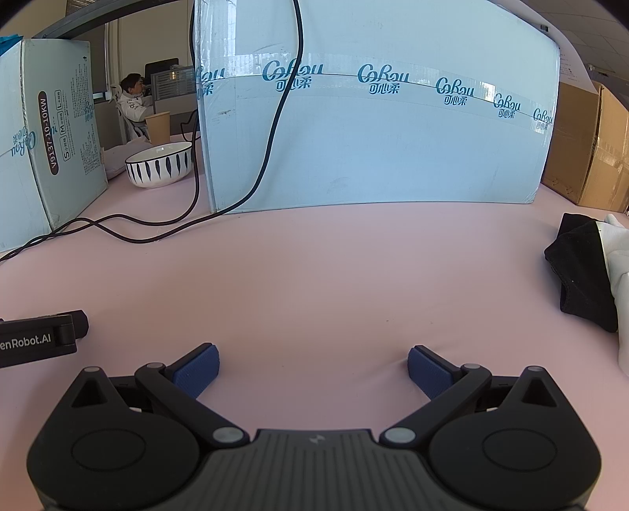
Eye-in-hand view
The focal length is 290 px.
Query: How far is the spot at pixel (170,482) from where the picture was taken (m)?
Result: 0.04 m
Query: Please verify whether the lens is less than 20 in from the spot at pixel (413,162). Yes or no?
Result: Yes
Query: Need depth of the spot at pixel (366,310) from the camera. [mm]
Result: 185 mm
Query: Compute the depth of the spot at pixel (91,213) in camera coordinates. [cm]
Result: 32 cm
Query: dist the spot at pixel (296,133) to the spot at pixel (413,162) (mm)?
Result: 131 mm
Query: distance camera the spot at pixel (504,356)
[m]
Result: 0.15 m
